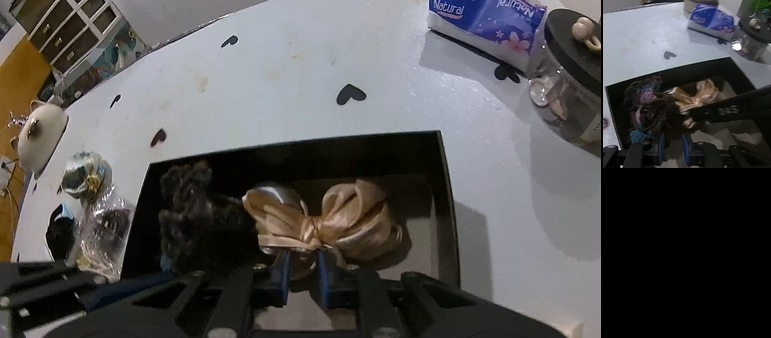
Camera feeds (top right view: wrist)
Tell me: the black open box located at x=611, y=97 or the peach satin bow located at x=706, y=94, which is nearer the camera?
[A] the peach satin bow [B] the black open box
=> B
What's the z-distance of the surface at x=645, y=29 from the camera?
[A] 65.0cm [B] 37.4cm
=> B
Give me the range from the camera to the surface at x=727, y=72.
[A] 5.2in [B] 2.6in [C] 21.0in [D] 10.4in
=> D
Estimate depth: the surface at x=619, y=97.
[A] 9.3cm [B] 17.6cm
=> B
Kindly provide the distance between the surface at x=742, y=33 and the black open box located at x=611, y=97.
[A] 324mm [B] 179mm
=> A
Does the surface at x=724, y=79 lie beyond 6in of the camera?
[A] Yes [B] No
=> A
